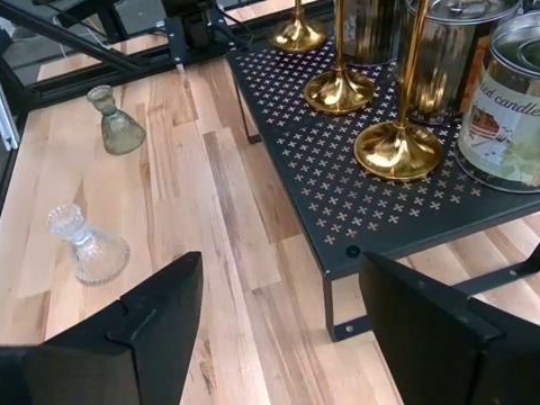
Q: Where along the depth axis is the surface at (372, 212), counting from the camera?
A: 26.7 cm.
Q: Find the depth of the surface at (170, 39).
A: 72.2 cm.
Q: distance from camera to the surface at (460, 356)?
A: 6.5 cm.
